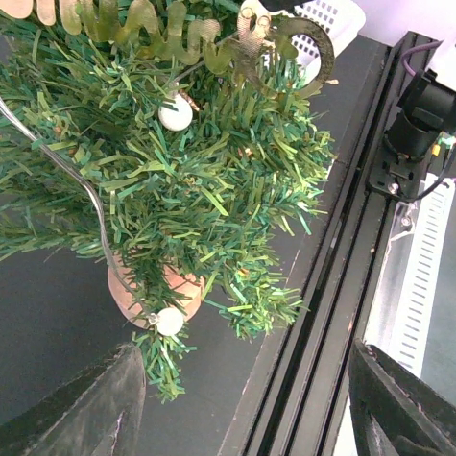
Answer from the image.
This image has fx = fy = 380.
Compared with the fingertips, the white ball seen at (170, 324) sits off to the side by 4.4 centimeters left.
The z-distance from the camera to the white ball seen at (170, 324) is 20.9 centimeters.
